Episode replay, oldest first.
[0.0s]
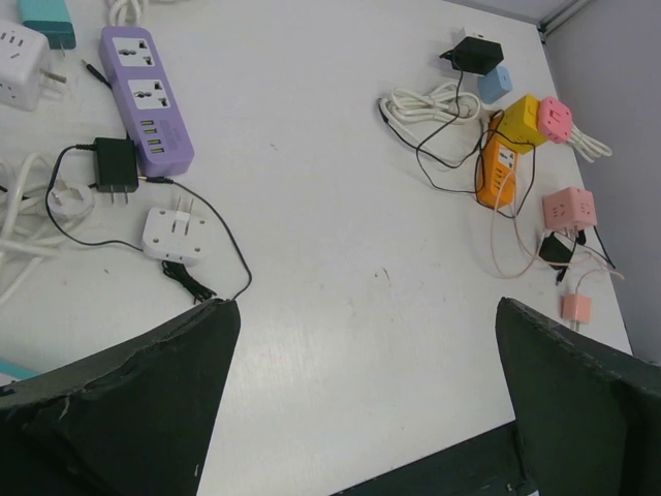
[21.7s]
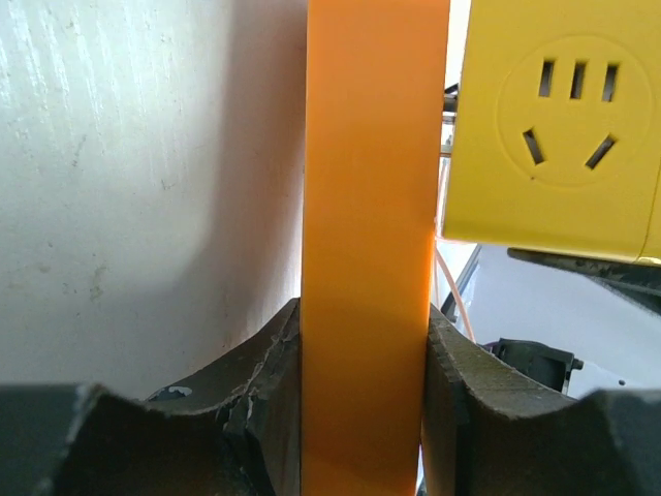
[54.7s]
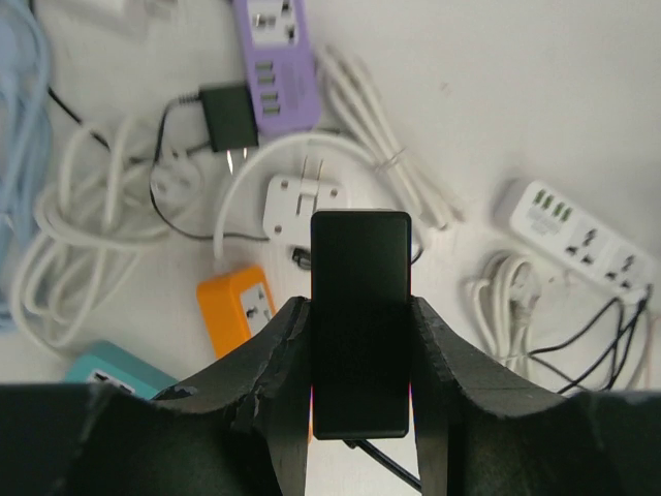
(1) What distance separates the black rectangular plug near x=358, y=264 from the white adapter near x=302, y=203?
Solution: 8.5 inches.
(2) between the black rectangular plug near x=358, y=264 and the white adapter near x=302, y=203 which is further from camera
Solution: The white adapter.
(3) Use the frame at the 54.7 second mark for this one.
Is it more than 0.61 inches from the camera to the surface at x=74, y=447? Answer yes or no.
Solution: Yes.
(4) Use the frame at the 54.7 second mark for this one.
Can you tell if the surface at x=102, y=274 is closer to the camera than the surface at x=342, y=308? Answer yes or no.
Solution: No.
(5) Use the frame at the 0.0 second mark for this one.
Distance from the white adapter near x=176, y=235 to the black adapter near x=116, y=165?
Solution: 3.3 inches.
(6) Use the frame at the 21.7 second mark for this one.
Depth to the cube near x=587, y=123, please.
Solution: 3.8 inches.
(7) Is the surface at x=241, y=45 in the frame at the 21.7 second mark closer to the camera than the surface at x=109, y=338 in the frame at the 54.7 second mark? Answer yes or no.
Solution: Yes.
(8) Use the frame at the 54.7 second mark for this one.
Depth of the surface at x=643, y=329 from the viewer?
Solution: 16.9 inches.
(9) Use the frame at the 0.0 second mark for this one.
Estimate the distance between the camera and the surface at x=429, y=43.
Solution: 28.8 inches.
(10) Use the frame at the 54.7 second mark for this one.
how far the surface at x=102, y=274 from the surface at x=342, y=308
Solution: 10.0 inches.
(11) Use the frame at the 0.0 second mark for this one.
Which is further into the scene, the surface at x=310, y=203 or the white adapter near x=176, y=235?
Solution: The surface at x=310, y=203.
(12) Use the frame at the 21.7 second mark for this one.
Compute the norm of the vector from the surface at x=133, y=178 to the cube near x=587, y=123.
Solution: 3.8 inches.
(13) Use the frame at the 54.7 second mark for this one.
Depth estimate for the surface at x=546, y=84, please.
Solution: 15.4 inches.
